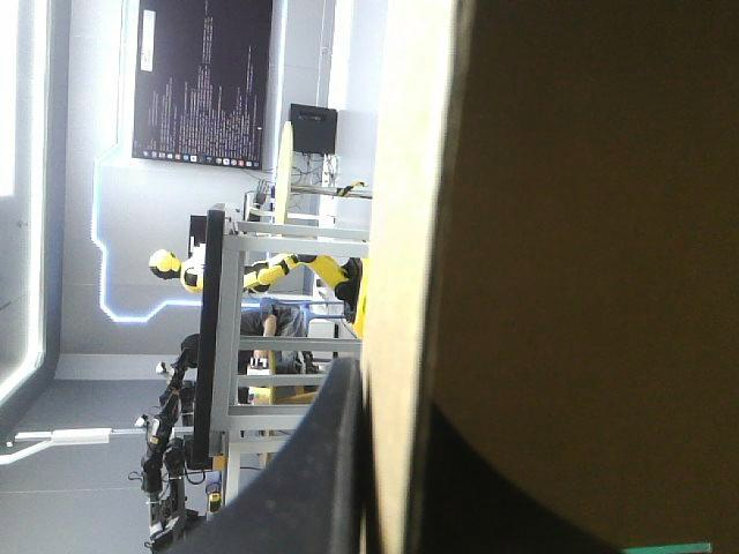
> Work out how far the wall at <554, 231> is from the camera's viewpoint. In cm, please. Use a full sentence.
The camera is separated from the wall at <554, 231> by 8.5 cm.
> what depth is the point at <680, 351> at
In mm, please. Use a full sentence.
Measured from the camera, the point at <680, 351> is 92 mm away.
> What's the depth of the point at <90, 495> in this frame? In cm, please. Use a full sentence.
The point at <90, 495> sits 320.4 cm from the camera.
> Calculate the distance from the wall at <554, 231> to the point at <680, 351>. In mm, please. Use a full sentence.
The straight-line distance between the wall at <554, 231> and the point at <680, 351> is 30 mm.
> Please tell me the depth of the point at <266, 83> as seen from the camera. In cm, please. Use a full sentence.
The depth of the point at <266, 83> is 433.4 cm.
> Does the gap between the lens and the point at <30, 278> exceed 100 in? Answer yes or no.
yes
